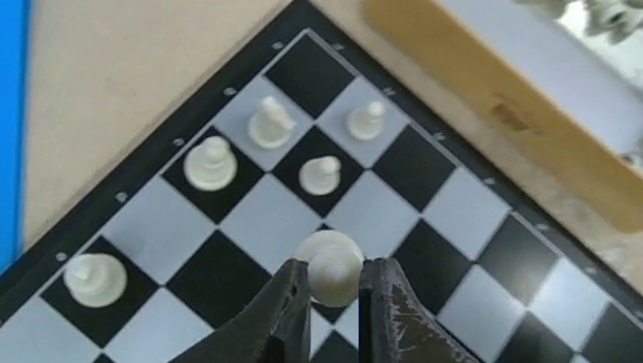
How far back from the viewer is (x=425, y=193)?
300 mm

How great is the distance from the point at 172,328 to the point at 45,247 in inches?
2.24

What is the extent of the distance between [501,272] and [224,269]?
0.123m

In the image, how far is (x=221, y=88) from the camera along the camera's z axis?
0.293 m

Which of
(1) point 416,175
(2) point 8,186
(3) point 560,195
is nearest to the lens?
(2) point 8,186

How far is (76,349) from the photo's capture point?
0.256m

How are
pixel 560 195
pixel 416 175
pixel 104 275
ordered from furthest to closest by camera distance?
pixel 560 195
pixel 416 175
pixel 104 275

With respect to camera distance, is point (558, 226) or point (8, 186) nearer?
point (8, 186)

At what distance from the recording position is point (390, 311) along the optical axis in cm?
10.8

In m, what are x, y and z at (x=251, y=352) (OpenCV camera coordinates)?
(-0.009, 0.023, 0.092)

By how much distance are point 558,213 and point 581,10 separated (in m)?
0.121

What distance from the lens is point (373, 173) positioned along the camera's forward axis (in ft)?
0.973

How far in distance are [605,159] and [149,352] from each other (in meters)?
0.212

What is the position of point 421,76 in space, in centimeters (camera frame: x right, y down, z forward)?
(5.1, -5.3, 33.1)

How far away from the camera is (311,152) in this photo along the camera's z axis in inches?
11.56

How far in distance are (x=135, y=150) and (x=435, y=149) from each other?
5.18 inches

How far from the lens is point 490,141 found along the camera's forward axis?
33.0 cm

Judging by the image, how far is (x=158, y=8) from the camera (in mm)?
313

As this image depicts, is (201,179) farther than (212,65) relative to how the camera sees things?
No

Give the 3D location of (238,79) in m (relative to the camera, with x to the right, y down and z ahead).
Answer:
(-0.036, -0.045, 0.295)

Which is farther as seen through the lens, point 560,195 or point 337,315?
point 560,195

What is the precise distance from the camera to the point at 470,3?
34.6 cm

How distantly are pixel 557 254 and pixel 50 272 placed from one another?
21.8 centimetres
